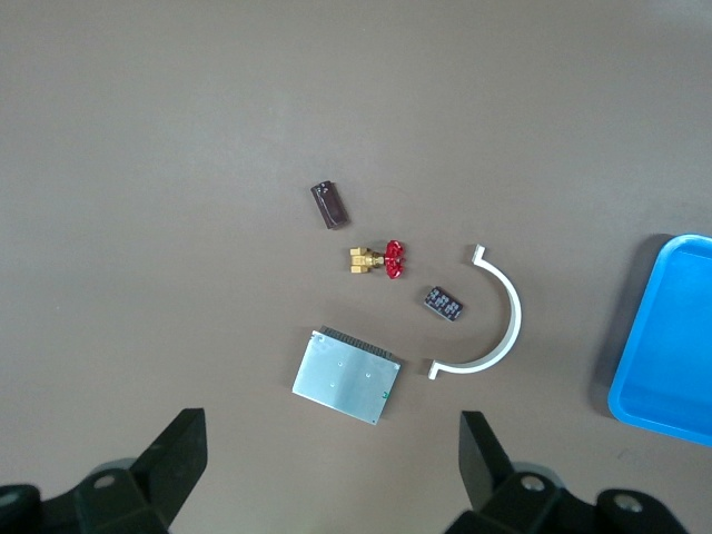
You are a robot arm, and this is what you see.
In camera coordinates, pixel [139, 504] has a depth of 9.3 cm.
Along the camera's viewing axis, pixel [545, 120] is 56.4 cm out.
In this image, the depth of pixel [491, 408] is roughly 62.4 cm.
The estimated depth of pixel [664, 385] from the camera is 59.1 cm.
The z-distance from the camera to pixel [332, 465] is 66.3 cm.
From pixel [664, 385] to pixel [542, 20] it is 51.7 cm.
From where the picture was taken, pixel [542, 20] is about 54.8 cm away.
